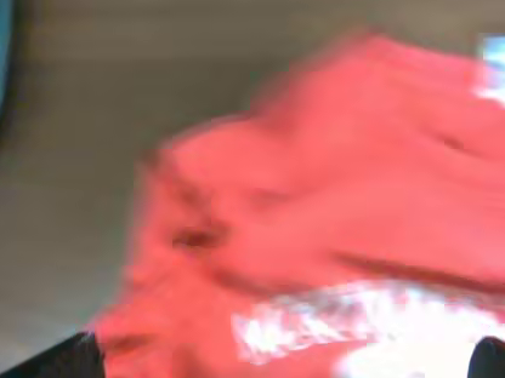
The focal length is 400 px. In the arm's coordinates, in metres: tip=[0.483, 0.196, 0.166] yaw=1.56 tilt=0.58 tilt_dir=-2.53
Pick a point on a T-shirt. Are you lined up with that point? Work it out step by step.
T-shirt: at (387, 236)
Where the gripper would land: (379, 274)
Error right in the image ≈ 0.006 m
Error up in the image ≈ 0.023 m
Image right, in the arm's axes = (cos(yaw), sin(yaw)) = (cos(1.56), sin(1.56)) = (0.011, 1.000)
Image up, in the arm's axes = (-sin(yaw), cos(yaw)) = (-1.000, 0.011)
Move = error right × image right + error up × image up = 0.006 × (0.011, 1.000) + 0.023 × (-1.000, 0.011) = (-0.023, 0.006) m
New position = tip + move = (0.483, 0.196) + (-0.023, 0.006) = (0.460, 0.202) m
Length of the move = √((-0.023)² + 0.006²) = 0.024 m
Lined up (within 0.02 m)? 0.024 ≥ 0.02, so no
